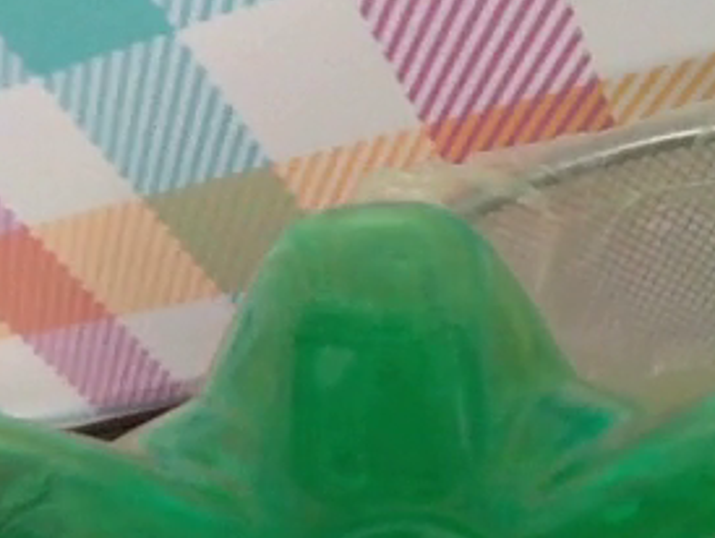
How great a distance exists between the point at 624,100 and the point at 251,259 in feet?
0.787

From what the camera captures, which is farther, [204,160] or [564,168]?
[204,160]

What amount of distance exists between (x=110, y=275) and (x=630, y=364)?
0.418m

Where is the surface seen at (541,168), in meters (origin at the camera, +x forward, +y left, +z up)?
(0.267, -0.048, 0.026)

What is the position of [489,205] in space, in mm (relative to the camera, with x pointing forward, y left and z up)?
(269, -34, 16)

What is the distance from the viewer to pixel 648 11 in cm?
43.4

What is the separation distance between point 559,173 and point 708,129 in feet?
0.124

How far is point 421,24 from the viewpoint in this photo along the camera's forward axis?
46.2 cm

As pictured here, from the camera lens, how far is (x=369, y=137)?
20.38 inches

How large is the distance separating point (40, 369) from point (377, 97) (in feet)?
1.241

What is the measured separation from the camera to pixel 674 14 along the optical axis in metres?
0.433

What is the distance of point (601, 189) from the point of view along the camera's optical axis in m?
0.265

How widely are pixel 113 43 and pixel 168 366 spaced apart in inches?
10.80

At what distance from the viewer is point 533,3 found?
1.452 ft

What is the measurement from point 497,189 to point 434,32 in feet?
0.692

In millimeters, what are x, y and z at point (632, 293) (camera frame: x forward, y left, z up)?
(282, -76, -7)

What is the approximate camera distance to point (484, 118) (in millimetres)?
495

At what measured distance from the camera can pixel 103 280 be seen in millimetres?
651

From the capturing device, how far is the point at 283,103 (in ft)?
1.673
